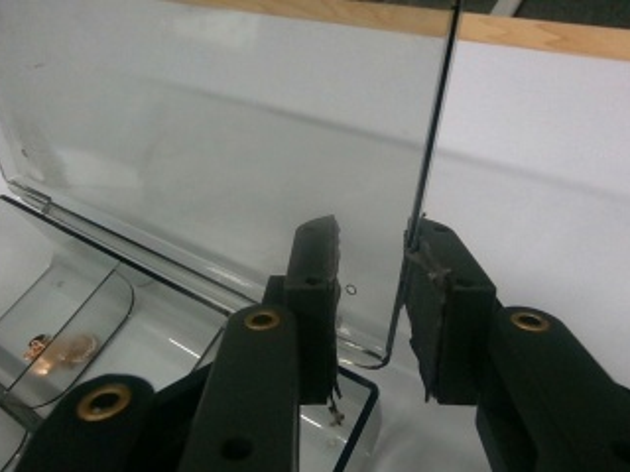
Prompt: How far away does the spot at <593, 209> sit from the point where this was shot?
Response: 187 mm

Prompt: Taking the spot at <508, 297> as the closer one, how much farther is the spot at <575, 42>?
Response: 99 mm

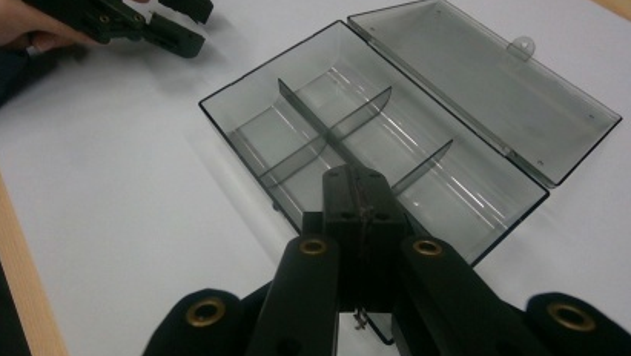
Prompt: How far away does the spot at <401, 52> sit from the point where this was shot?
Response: 291 mm

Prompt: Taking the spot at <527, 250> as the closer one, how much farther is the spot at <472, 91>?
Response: 56 mm

